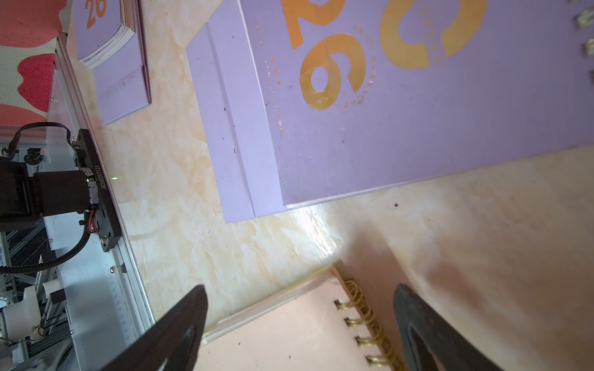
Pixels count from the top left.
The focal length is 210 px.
### Could you check if the spot at [380, 49] is closer to the camera than 6in?
Yep.

### Can you estimate how far the spot at [182, 269] is from the spot at [378, 87]?
Close to 10.0in.

### Is it the spot at [70, 272] or the spot at [182, 269] that's farther from the camera?
Looks like the spot at [70, 272].

### The spot at [213, 163] vs the spot at [168, 306]: is the first one nearer the camera?
Yep.

### What's the distance to the spot at [61, 45] from the camera position?
It's roughly 16.3in from the lens.

### camera to the spot at [378, 87] distance pls
The depth is 3.8in.

### What is the distance between the spot at [168, 306] and the spot at [70, 272], measured point to point?
Estimated: 20.2in.

